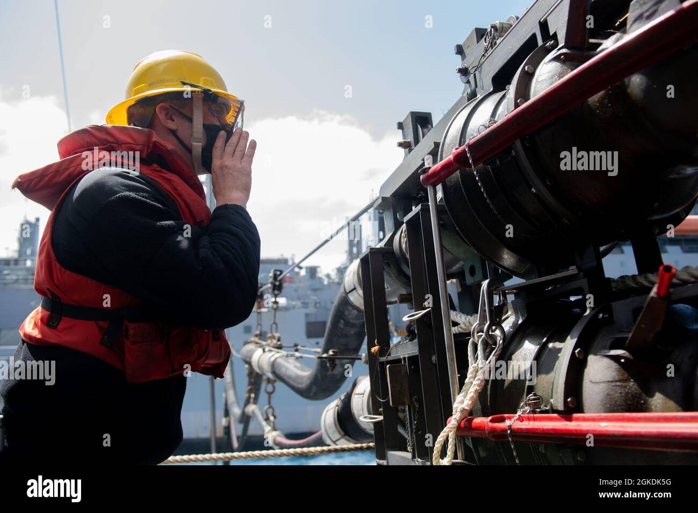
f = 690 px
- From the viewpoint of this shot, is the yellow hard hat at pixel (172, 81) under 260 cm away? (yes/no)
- Yes
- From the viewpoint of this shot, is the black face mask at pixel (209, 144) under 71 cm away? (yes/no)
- No
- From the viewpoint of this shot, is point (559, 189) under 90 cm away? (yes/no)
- No
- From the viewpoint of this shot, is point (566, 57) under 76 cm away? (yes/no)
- No
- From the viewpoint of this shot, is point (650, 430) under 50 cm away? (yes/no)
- No
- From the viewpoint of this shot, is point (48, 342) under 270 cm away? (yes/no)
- Yes
